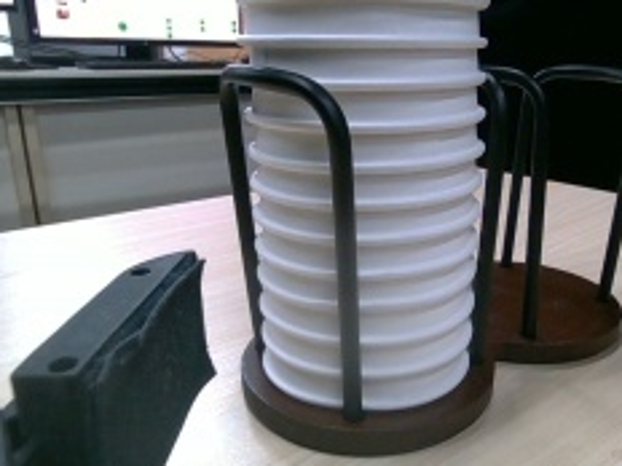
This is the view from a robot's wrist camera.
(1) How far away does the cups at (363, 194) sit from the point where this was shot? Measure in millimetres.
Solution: 186 mm
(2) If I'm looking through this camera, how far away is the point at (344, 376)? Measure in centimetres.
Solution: 19.9 cm
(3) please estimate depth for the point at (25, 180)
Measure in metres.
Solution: 1.411 m
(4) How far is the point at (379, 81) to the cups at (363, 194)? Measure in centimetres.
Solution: 3.5 cm
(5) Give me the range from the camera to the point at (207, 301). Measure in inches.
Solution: 13.4 in
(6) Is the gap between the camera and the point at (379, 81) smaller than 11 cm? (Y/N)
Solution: N
